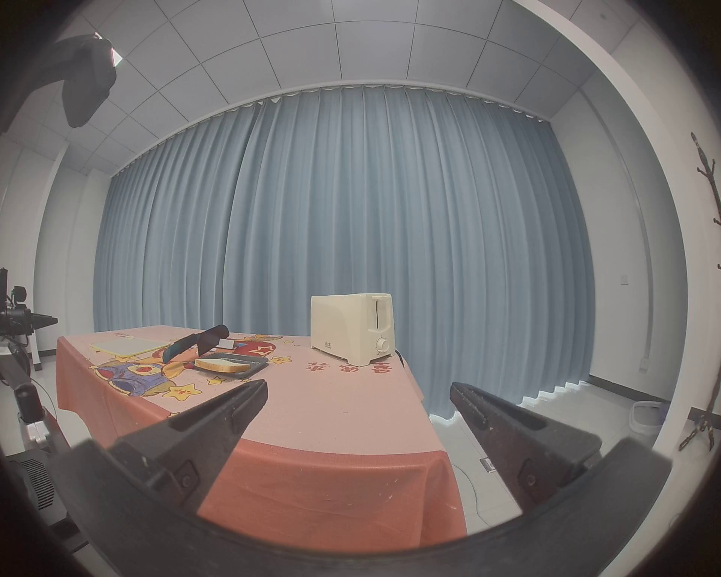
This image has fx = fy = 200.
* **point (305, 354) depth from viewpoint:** 50 cm.
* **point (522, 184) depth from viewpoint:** 122 cm.
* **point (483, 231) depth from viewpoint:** 122 cm.
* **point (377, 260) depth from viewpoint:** 125 cm.
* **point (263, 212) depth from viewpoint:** 127 cm.
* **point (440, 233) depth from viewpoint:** 124 cm.
